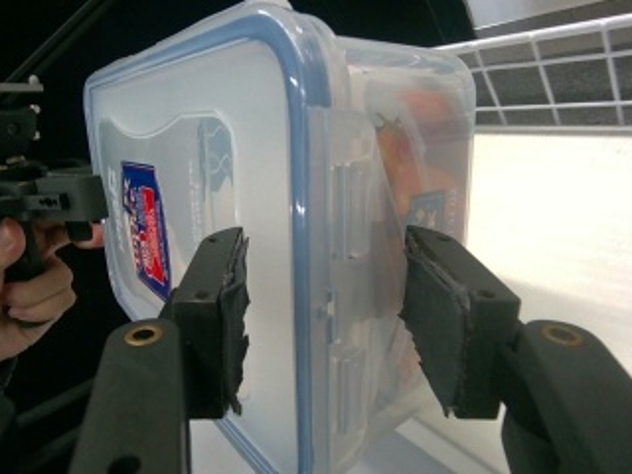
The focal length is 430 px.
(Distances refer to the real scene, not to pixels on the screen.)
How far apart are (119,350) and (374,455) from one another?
14.17 inches

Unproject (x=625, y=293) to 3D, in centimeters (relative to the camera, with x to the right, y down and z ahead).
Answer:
(23.3, 4.3, 33.9)

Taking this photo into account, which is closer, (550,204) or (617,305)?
(617,305)

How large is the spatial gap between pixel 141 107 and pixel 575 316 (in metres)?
0.338

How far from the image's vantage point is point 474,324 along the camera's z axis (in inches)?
2.86

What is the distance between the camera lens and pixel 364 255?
0.308 ft

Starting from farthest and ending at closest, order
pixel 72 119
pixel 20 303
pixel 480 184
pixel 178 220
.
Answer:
pixel 72 119
pixel 480 184
pixel 20 303
pixel 178 220

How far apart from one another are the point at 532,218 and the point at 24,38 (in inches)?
43.02

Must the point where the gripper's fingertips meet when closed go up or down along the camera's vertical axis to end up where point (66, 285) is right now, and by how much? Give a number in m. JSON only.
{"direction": "down", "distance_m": 0.028}

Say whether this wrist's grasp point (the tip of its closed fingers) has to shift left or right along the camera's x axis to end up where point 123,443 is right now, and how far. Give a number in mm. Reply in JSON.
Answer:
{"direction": "left", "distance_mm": 22}

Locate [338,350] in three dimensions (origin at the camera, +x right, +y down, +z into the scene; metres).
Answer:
(0.005, 0.025, 0.094)

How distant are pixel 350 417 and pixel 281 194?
0.054 meters

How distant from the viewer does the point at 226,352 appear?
73 mm

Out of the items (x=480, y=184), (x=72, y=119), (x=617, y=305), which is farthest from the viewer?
(x=72, y=119)

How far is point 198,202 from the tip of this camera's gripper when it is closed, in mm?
70

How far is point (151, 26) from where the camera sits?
1097mm

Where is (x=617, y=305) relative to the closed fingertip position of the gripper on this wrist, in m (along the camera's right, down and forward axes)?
(0.223, 0.045, 0.222)

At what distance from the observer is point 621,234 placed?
370 mm

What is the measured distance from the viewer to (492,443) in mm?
315

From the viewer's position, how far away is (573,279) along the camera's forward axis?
366mm

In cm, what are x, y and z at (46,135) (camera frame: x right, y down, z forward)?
(-66.8, -25.2, 101.5)

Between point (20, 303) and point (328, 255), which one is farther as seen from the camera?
point (20, 303)

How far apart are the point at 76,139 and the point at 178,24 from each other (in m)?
0.415

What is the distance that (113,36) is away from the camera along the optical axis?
3.436ft

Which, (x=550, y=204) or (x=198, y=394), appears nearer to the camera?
(x=198, y=394)

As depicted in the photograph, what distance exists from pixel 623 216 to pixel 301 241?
39.3 centimetres

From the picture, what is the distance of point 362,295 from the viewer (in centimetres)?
9.6
